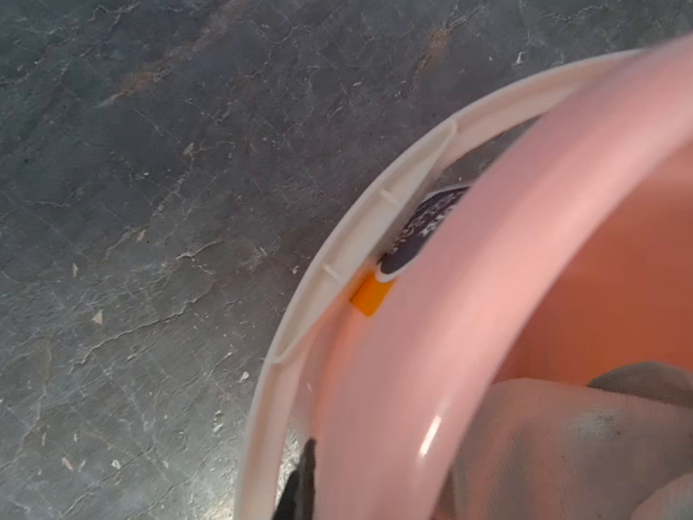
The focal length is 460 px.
Which of these is closer to the viewer: point (393,130) or point (102,434)? Measured from the camera, the closer of point (393,130) and point (102,434) is point (102,434).
What depth does the camera see point (246,419) at, in m? As far as I can tell, point (246,419) is 0.239 m from the camera.
Estimate how far from the lens point (235,252) is. [m] Point (235,252) appears at a camera distance of 0.237 m.
Now find how far point (102,434) is from point (265,44). [m] Taking depth into account, point (265,44) and point (102,434) are 0.202 m apart.
How far off is point (126,508) from whoever took this picture, in m? The distance from the camera to point (126,508) is 0.226 m.
Find the distance between point (197,324) and the camera. [m] Seen from the camera, point (197,324) lies at a depth of 0.233 m.
What's the 3D distance point (126,508) to point (393,130), in m? The estimated distance from point (393,130) to point (126,508) is 0.229 m.
If I drew a straight line from point (246,419) to point (235,252), how long would it be, in m? The Euclidean distance from point (246,419) to point (235,252) measures 0.081 m.
